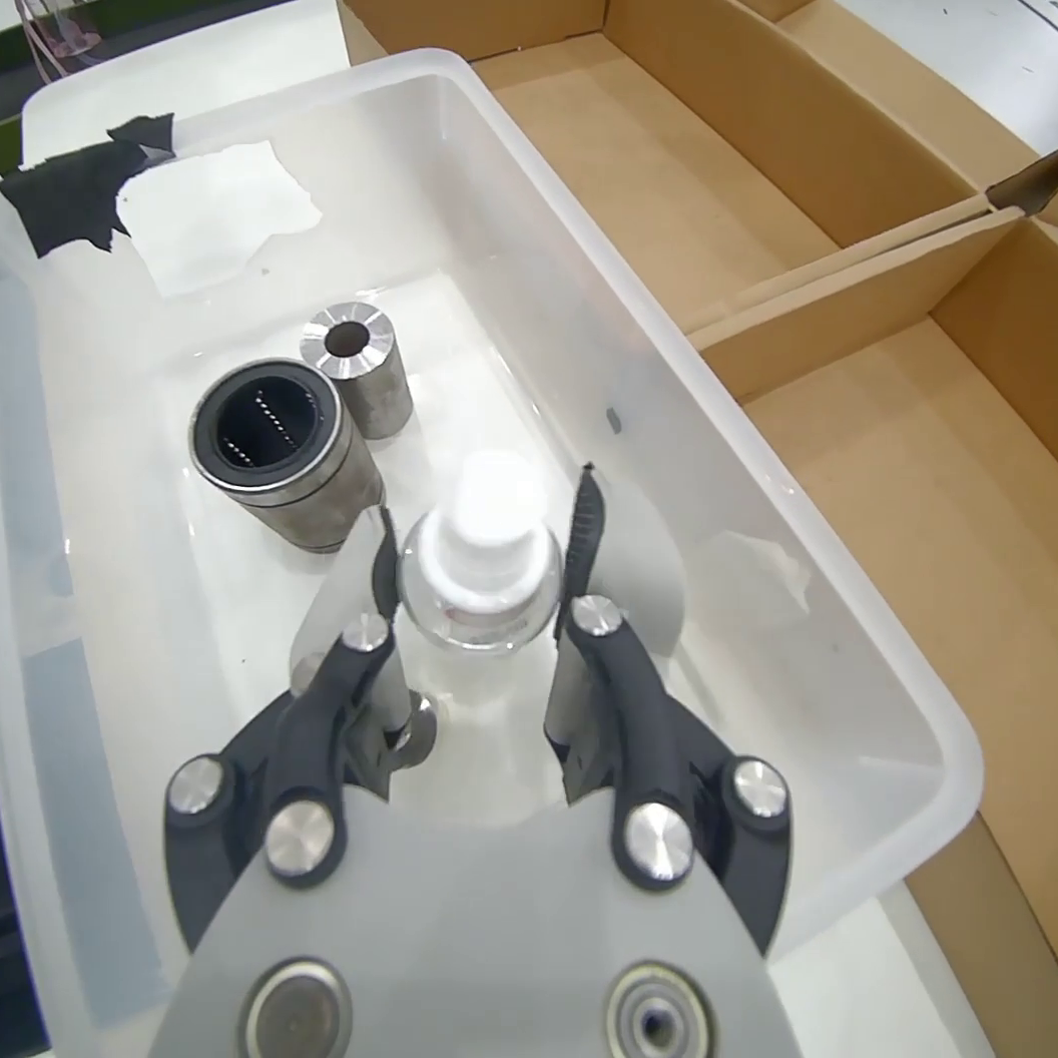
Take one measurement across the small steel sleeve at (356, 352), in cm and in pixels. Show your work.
Real span ≈ 5.8 cm
Edges: (323, 310), (408, 419)
Apparent span = √((408 − 323)² + (419 − 310)²) = 138 px
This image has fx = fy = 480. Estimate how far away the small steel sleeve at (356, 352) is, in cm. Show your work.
Depth = focal length × real span ÷ apparent span = 480 × 5.8 ÷ 138 = 20.2 cm
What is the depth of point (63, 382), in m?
0.197
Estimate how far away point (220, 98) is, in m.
0.334
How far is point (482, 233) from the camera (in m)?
0.215
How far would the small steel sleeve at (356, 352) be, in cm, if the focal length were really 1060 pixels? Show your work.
Depth = focal length × real span ÷ apparent span = 1060 × 5.8 ÷ 138 = 44.6 cm
